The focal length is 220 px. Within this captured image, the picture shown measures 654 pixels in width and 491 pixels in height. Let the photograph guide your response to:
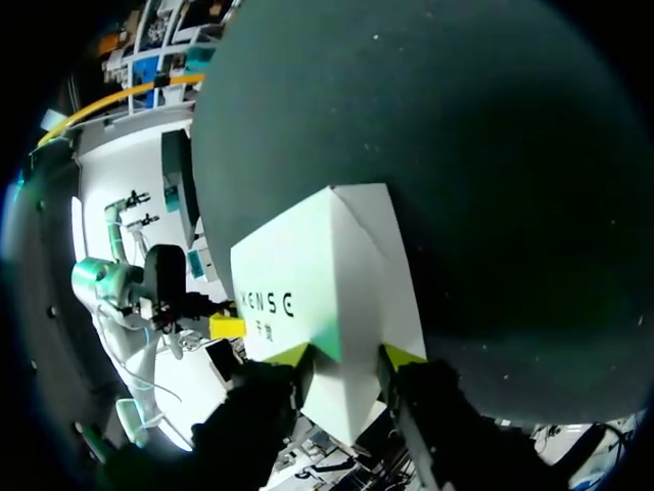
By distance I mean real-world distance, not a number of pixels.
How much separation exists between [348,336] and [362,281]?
1.01 inches

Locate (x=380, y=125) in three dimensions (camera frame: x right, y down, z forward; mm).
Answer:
(23, -81, 107)

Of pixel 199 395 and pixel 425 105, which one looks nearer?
pixel 425 105

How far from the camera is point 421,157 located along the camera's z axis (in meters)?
0.098

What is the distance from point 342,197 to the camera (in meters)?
0.094

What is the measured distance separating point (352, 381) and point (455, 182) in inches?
4.35

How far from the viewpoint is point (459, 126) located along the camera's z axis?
7.7cm

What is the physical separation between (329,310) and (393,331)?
0.126 feet

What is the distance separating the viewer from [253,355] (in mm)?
201

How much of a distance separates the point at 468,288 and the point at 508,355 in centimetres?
5.3

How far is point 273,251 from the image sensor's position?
5.37 inches

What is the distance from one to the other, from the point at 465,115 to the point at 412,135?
3.3 centimetres

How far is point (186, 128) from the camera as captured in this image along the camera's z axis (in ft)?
7.084

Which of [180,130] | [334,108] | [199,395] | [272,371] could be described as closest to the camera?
[272,371]

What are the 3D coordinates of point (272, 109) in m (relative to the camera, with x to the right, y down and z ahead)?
(-0.071, -0.157, 0.172)

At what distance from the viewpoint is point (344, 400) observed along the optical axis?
0.091m

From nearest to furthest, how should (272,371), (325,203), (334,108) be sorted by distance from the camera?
1. (272,371)
2. (325,203)
3. (334,108)

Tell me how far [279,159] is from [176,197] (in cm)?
211.9

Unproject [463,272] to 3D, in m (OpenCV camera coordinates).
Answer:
(0.066, 0.006, 0.102)

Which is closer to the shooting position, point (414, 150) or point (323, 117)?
point (414, 150)

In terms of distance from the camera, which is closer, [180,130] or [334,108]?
[334,108]

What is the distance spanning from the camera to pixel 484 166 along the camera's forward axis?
76 millimetres

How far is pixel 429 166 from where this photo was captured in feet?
0.318
